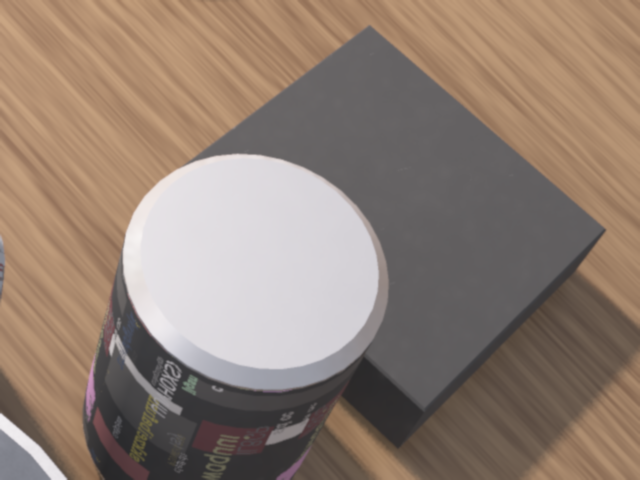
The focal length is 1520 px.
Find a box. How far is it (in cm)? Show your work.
Position in the image: (427, 218)
Endpoints: (265, 103), (503, 341)
Apparent span = sqrt((503 - 265)^2 + (341 - 103)^2) = 337 px
Physical span ≈ 11.8 cm
Depth = focal length * physical span / apparent span = 1520 * 11.8 / 337 = 53.2 cm
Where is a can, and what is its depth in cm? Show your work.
Position in the image: (231, 323)
Endpoints: (109, 298), (359, 362)
Apparent span = sqrt((359 - 109)^2 + (362 - 298)^2) = 258 px
Physical span ≈ 7.3 cm
Depth = focal length * physical span / apparent span = 1520 * 7.3 / 258 = 43.0 cm
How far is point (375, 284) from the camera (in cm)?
41.7
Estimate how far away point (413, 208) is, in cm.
53.1
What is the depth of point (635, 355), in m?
0.560
